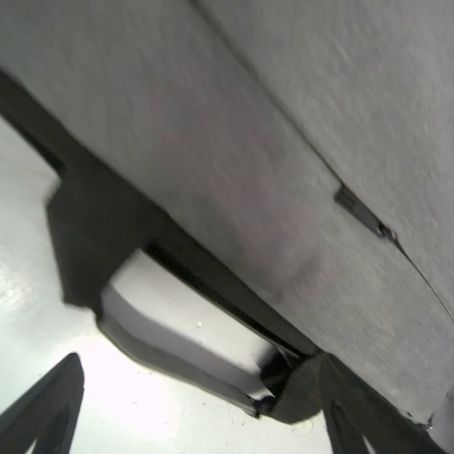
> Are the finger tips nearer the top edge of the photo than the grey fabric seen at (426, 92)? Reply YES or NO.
NO
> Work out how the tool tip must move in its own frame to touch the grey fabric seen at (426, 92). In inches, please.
4.4 in right, then 3.4 in up, then 3.2 in forward
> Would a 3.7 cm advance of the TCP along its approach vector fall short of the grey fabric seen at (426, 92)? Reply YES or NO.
YES
